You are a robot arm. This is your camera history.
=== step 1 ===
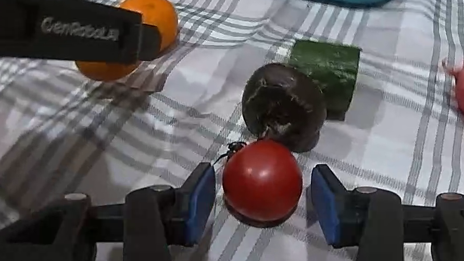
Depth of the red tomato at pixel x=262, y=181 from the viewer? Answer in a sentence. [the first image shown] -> I'd say 5.0 in.
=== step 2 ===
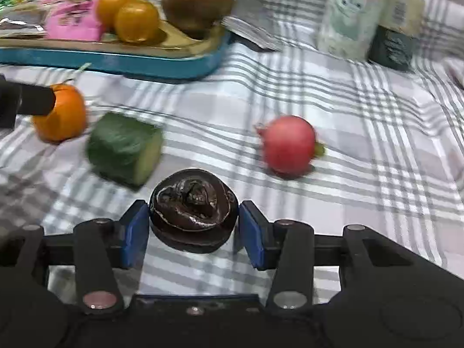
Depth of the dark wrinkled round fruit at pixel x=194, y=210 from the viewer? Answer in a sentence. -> It's roughly 5.1 in from the lens.
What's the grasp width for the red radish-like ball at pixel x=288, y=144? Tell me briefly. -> Just about 1.4 in.
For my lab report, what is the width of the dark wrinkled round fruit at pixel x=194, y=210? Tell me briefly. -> Best guess: 1.5 in.
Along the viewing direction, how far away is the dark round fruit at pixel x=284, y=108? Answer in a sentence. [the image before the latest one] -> It's 6.6 in away.
